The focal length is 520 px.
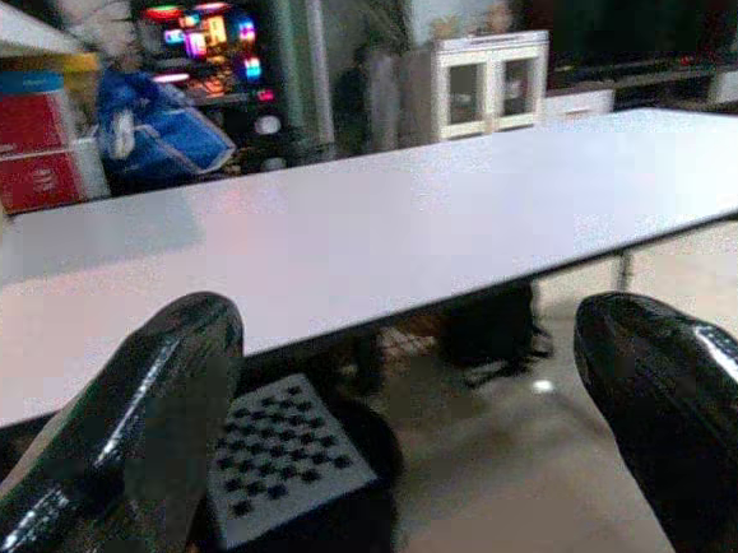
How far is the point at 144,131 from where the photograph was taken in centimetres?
105.7

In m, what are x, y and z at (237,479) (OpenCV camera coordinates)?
(-0.220, 0.341, 0.866)

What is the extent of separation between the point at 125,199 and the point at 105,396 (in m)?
0.998

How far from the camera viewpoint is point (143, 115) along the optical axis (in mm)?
1087

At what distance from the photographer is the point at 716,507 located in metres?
0.067

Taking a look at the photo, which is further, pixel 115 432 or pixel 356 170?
pixel 356 170

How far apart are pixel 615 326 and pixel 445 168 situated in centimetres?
91.5

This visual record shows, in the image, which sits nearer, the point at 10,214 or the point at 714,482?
the point at 714,482

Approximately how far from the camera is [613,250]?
588 mm

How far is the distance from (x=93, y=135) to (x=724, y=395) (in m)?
1.165

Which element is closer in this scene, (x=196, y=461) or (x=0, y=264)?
(x=196, y=461)

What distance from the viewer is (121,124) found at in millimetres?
1032

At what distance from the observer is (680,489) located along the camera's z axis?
74 millimetres

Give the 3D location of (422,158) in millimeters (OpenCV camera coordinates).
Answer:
(111, -245, 1061)

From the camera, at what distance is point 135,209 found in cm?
89.3

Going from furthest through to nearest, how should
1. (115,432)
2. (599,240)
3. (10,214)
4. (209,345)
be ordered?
(10,214)
(599,240)
(209,345)
(115,432)

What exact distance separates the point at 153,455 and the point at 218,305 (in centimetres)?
3.1

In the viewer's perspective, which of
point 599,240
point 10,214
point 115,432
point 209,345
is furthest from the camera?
point 10,214

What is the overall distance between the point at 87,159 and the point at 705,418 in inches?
44.60

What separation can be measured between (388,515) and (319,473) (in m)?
0.140

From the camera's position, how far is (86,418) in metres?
0.063

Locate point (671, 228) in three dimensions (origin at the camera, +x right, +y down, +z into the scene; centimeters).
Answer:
(36.8, -5.9, 62.1)

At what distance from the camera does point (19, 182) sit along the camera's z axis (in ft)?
3.141
